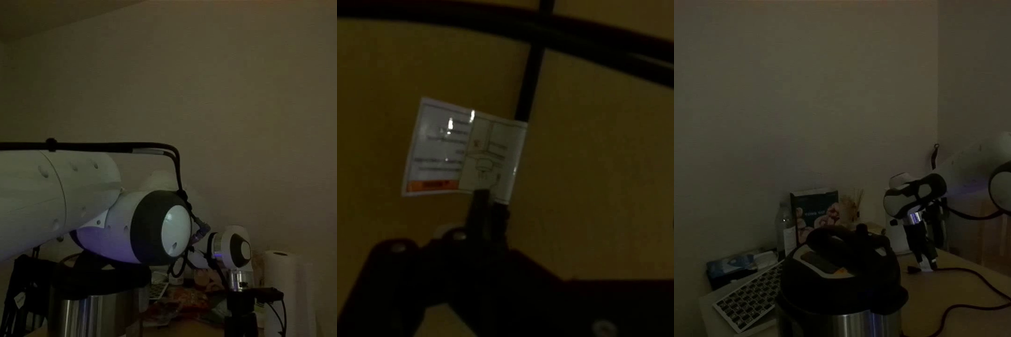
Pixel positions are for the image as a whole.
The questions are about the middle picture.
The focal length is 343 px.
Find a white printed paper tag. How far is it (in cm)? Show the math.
Position in the image: (465, 152)
Endpoints: (411, 145), (516, 169)
Size in pixels = sqrt((516 - 411)^2 + (169 - 145)^2) = 108 px
Real size: about 5.8 cm
Distance = focal length * real size / size in pixels = 343 * 5.8 / 108 = 18.4 cm
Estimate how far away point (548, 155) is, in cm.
19.8
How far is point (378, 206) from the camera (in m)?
0.180
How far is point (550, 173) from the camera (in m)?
0.200
